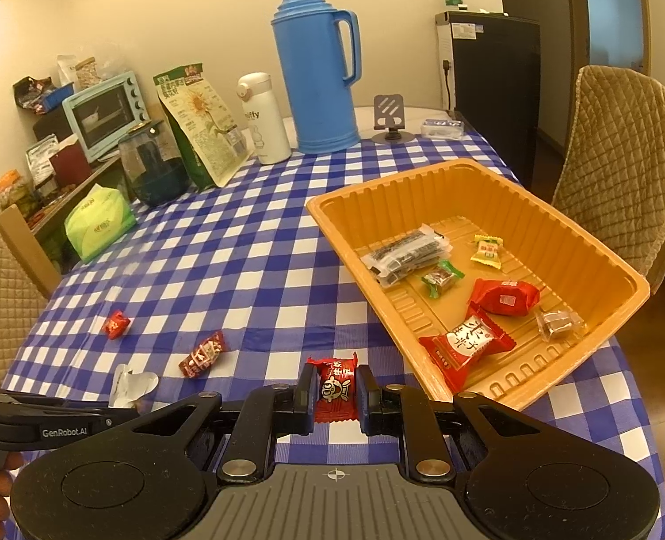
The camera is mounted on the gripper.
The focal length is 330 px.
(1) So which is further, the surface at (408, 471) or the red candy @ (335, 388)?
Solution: The red candy @ (335, 388).
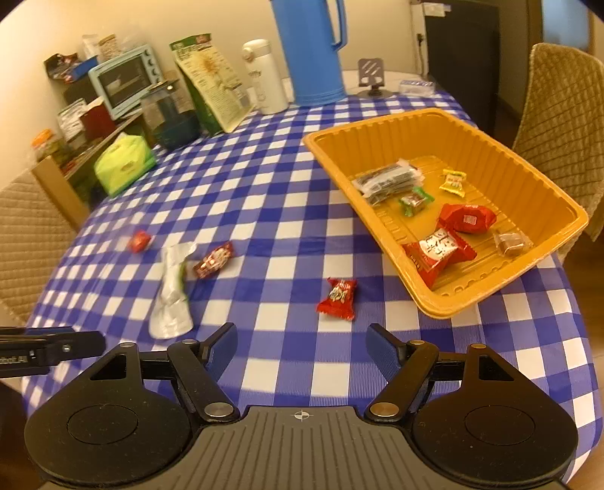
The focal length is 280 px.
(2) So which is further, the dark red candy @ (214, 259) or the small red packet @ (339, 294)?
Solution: The dark red candy.
